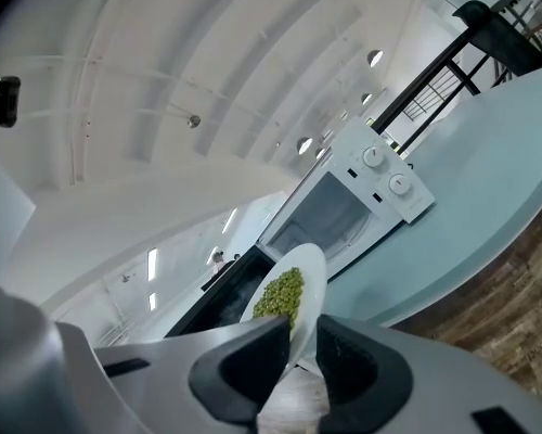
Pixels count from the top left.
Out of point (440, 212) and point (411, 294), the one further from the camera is point (440, 212).
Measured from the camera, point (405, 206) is 0.27 m away.
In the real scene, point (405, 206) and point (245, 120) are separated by 4.29 m, point to point.
